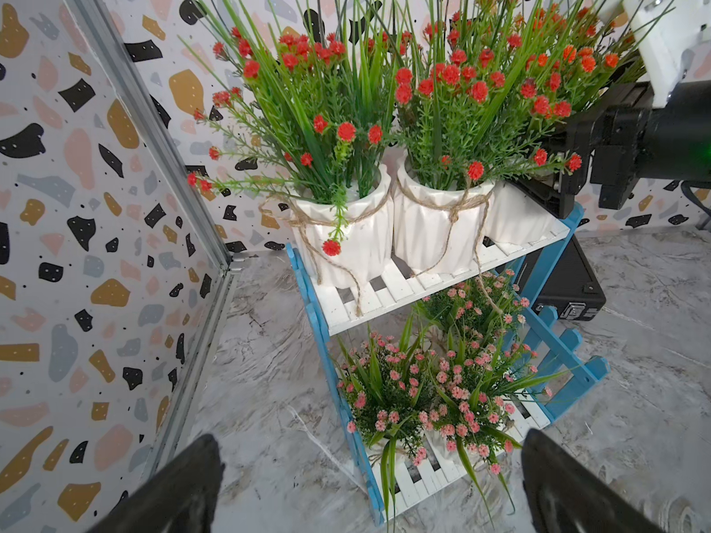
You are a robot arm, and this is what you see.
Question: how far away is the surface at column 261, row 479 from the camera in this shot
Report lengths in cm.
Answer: 42.0 centimetres

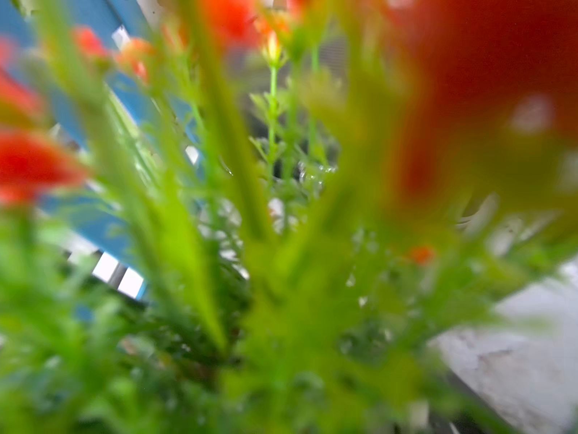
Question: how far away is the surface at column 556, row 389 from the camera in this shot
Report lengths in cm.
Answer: 11.5 centimetres

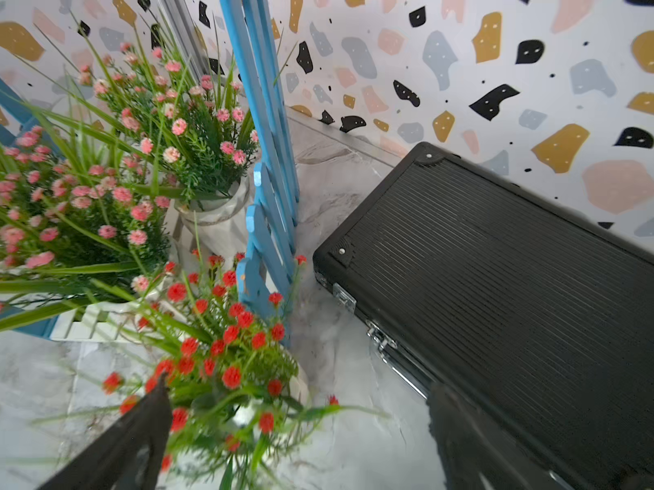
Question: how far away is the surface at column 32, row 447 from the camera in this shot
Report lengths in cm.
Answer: 25.7 centimetres

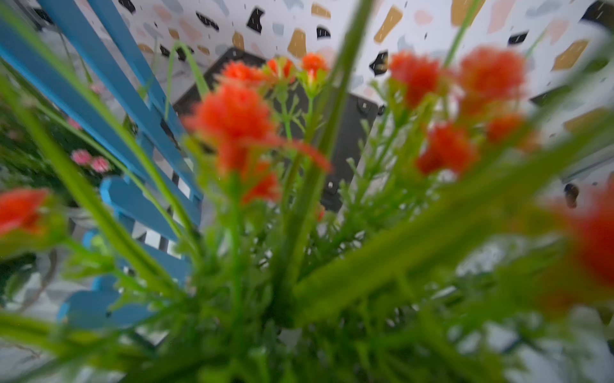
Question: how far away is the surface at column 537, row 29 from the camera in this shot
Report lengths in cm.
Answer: 27.3 centimetres

